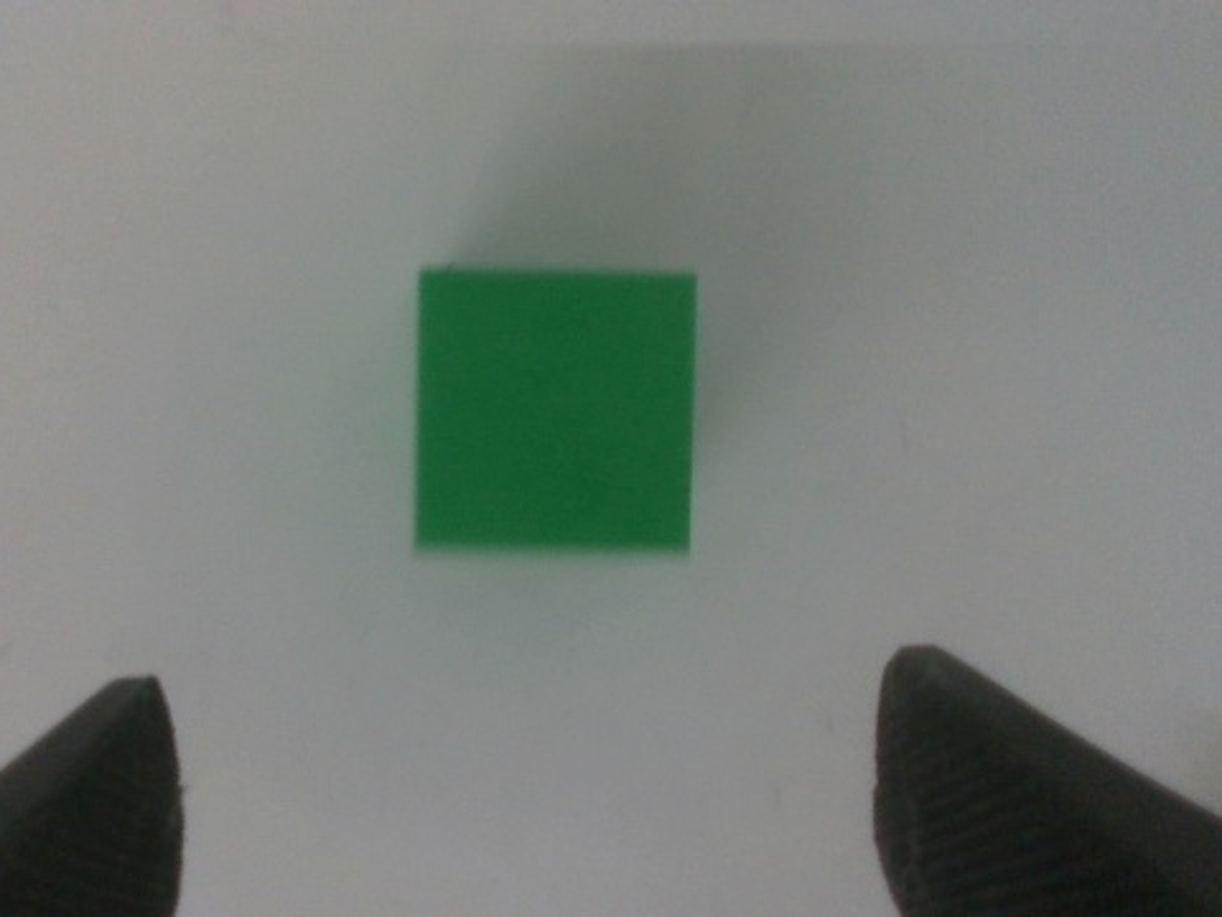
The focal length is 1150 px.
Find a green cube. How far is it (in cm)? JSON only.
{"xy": [558, 347], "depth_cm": 19.4}
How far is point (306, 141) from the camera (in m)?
0.246
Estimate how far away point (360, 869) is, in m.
0.255
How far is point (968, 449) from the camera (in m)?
0.256
